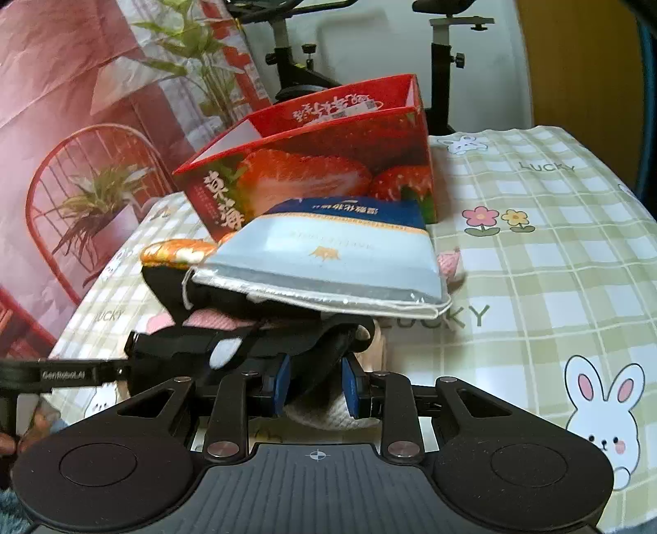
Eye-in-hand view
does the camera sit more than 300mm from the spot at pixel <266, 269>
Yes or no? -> no
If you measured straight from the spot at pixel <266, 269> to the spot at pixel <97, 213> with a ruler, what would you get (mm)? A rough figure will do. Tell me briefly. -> Just about 662mm.
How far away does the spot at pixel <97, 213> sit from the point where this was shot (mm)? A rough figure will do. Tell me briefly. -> Around 605mm.
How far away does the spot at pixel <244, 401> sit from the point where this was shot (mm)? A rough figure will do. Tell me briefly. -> Looks like 77mm.
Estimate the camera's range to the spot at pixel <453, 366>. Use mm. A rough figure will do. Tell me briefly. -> Maybe 193mm.
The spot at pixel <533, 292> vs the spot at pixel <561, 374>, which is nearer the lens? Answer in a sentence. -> The spot at pixel <561, 374> is closer to the camera.
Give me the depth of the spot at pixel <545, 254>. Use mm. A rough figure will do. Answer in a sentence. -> The camera is 222mm from the spot at pixel <545, 254>.
